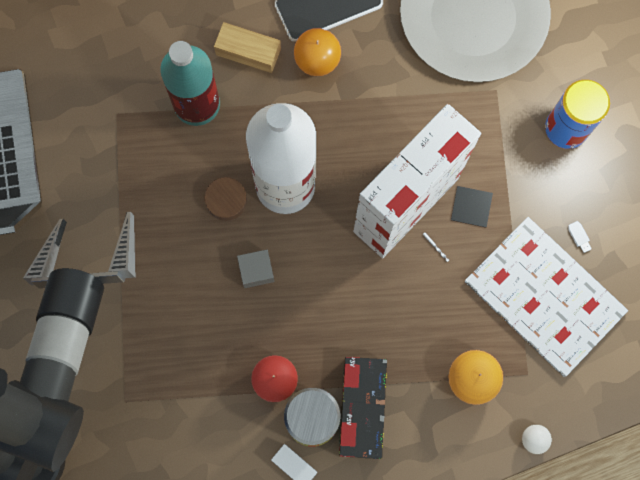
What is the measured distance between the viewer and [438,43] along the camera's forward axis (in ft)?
5.291

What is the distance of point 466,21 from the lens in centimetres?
162.3

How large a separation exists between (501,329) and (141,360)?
20.31 inches

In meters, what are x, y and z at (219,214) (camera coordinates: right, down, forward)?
(-0.145, -0.037, 1.536)

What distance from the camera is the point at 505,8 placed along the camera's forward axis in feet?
5.341

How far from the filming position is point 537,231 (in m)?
1.546

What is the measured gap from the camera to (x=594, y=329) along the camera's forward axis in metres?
1.516

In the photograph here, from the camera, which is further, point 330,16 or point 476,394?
point 330,16

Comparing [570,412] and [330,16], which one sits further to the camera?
[330,16]

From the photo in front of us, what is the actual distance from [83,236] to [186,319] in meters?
0.196

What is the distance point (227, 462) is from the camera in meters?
1.485

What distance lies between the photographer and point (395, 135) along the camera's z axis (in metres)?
1.586

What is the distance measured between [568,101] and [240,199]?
483 mm

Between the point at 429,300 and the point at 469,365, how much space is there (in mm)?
127

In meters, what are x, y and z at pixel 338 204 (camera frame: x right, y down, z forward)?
(0.027, -0.052, 1.563)

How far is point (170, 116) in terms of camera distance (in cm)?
159.0
